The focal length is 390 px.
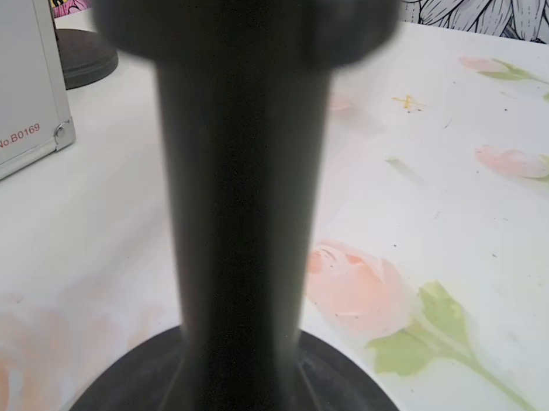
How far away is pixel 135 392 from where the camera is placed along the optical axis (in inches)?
5.18

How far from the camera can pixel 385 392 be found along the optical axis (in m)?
0.150

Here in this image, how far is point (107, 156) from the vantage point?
0.784 ft

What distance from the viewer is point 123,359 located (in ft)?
0.469

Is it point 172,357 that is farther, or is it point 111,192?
point 111,192

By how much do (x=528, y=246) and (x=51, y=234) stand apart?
236 millimetres

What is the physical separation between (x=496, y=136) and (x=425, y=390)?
0.211m

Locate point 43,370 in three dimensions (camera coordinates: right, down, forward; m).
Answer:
(-0.082, 0.054, 0.142)

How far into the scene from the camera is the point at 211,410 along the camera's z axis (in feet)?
0.218

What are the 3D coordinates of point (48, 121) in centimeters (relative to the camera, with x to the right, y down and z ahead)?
(-13.5, -4.7, 22.0)

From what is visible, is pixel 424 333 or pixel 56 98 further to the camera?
pixel 56 98

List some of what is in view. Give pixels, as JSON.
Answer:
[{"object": "black pole", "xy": [245, 202]}]

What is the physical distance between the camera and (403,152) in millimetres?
271

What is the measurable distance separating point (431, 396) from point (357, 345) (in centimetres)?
2.8

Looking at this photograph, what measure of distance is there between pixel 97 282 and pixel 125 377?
49mm

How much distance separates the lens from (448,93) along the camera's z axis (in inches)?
13.82

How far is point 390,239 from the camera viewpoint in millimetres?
207

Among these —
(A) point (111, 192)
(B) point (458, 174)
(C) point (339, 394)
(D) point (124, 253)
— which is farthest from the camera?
(B) point (458, 174)
